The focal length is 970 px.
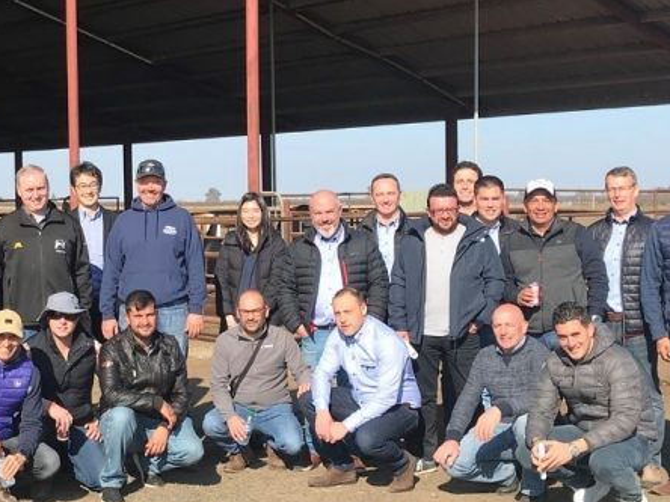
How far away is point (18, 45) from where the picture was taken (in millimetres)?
19930

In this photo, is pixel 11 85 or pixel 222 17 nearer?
pixel 222 17

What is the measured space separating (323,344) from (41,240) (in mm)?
1723

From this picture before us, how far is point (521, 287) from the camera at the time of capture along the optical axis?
544 centimetres

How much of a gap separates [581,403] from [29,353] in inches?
106

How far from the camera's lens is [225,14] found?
17.2m

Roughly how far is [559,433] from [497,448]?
0.40m

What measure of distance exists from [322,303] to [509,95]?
1521 centimetres

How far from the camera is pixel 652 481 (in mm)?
5278

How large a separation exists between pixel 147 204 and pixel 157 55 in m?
14.9

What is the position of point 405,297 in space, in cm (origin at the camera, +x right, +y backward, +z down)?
(39, -553, 26)

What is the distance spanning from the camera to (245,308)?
5.33 meters

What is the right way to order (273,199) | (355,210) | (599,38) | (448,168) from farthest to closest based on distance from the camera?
(448,168), (599,38), (355,210), (273,199)

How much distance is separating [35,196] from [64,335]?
891mm

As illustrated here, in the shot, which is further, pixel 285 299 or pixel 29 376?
pixel 285 299

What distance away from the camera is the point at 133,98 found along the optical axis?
22864mm

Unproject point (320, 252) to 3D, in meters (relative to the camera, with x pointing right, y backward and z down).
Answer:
(-0.09, -5.71, 0.01)

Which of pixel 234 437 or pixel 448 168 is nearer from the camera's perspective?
pixel 234 437

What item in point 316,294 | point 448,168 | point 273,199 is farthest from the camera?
point 448,168

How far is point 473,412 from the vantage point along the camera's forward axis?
5062mm

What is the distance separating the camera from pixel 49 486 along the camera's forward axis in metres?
5.04

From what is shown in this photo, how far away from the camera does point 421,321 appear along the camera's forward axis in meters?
5.52

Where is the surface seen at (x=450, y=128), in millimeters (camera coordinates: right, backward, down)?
(2472, -21508, -2653)
